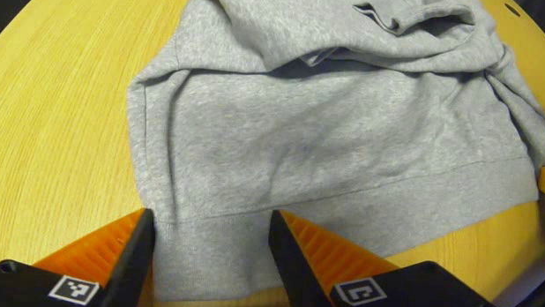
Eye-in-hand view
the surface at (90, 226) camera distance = 13.8 cm
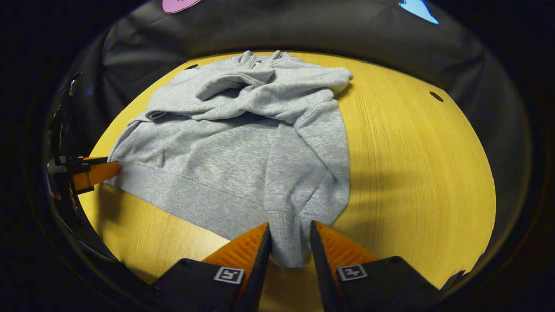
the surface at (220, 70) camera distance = 33.8 cm
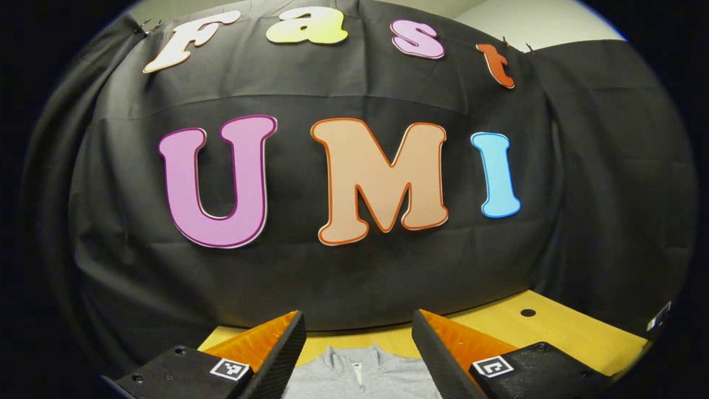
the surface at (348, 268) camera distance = 55.7 cm
